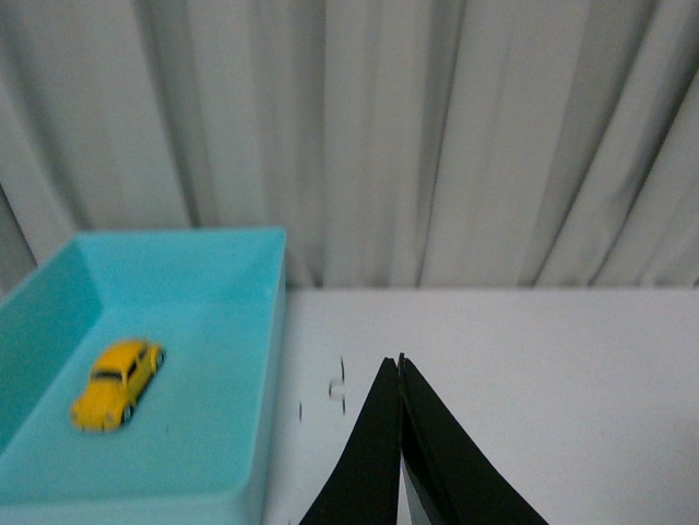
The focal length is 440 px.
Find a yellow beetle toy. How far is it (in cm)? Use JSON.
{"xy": [118, 384], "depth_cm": 39.0}
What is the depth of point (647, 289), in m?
0.583
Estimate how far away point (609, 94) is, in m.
0.451
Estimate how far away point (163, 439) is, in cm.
37.9
